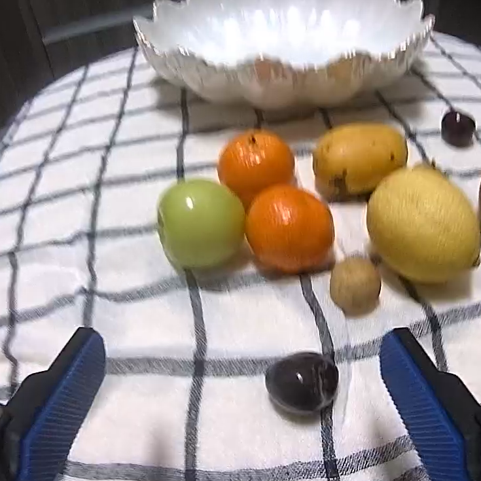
<question>If the small dark fruit @ <303, 380> is towed to the right on screen, is it being pulled toward the green apple @ <201, 218>?</question>
<answer>No</answer>
<question>Swiping on a touchscreen showing this image from the small dark fruit @ <303, 380> straight over to the green apple @ <201, 218>, would the swipe go right or left?</question>
<answer>Left</answer>
